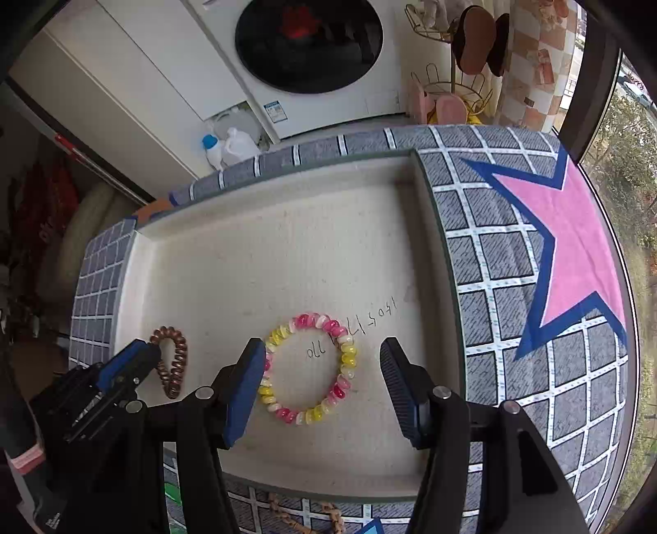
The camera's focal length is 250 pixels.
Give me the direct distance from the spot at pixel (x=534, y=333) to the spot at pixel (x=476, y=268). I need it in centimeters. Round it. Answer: 6 centimeters
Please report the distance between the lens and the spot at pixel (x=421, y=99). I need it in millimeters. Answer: 645 millimeters
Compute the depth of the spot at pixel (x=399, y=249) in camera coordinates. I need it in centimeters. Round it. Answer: 16 centimeters
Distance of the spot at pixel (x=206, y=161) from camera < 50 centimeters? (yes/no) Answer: no
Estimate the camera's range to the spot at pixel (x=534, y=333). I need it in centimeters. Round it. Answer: 12 centimeters
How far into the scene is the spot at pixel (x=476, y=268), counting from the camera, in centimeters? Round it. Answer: 14 centimeters
